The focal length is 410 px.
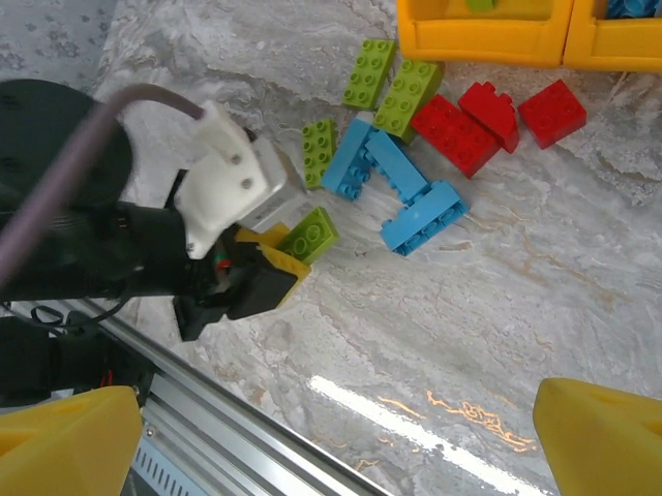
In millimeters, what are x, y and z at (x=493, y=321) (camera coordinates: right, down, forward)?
(116, 53, 288)

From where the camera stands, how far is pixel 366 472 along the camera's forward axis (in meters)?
0.32

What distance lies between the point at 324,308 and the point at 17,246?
0.826ft

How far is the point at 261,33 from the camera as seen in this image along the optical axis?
1.508ft

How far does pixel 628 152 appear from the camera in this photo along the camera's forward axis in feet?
0.86

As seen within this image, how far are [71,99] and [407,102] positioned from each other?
0.24 metres

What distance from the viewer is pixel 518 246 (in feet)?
0.94

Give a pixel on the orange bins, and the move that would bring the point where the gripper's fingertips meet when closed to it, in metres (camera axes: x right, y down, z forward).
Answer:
(481, 43), offset (0.105, -0.181, 0.192)

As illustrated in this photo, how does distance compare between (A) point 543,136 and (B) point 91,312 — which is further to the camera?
(B) point 91,312

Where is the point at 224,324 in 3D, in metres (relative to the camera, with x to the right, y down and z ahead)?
(-0.112, 0.080, 0.421)

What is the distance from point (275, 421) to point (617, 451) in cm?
34.4

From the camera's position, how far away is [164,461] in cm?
43.7

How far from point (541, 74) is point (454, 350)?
0.21 meters

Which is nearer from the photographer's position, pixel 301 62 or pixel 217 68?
pixel 301 62

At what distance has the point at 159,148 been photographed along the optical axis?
52.6cm

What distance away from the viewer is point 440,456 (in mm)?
293

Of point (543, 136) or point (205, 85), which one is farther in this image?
point (205, 85)

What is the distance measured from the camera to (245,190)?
0.21 metres
